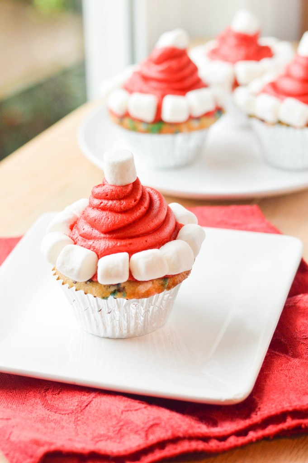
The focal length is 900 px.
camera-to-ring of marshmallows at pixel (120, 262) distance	399 mm
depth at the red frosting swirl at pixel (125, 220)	414 mm
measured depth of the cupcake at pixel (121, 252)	405 mm
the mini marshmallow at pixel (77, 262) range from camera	402 mm
